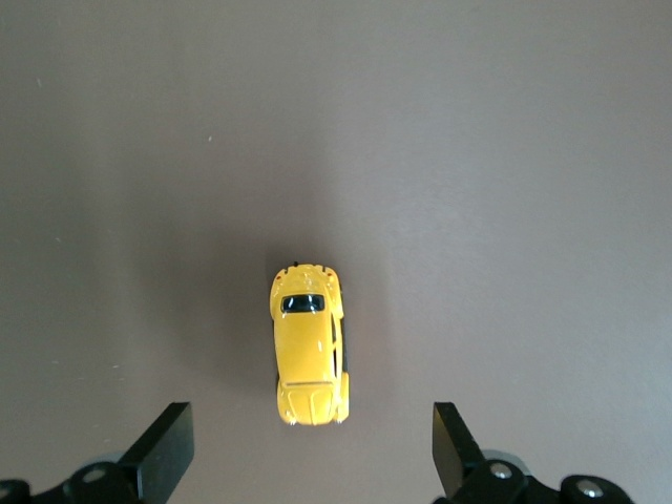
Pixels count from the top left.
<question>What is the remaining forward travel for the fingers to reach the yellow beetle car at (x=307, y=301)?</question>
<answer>3.1 in</answer>
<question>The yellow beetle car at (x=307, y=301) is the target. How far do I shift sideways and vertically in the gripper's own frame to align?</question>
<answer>Left: 0.3 in, up: 1.1 in</answer>
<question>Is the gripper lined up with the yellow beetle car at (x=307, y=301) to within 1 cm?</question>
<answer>No</answer>
